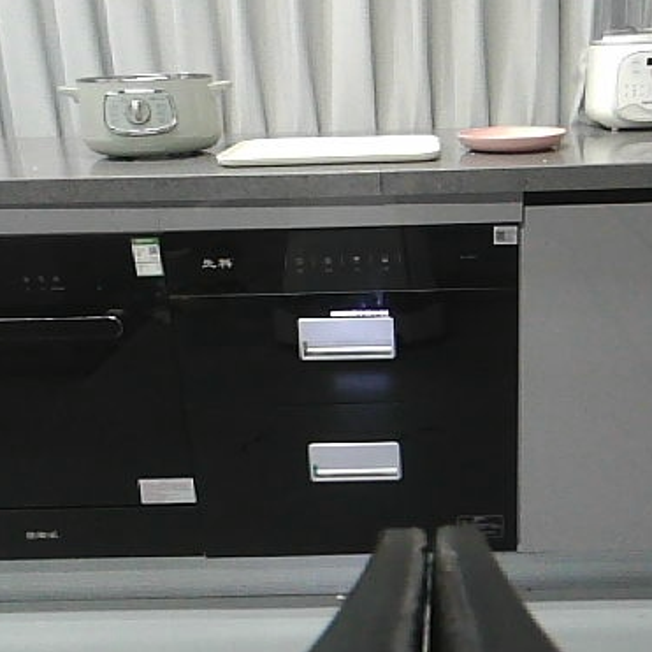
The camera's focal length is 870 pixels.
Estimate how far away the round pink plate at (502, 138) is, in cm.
151.4
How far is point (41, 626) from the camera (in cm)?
166.6
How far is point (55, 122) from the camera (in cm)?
199.9
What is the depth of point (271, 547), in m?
1.66
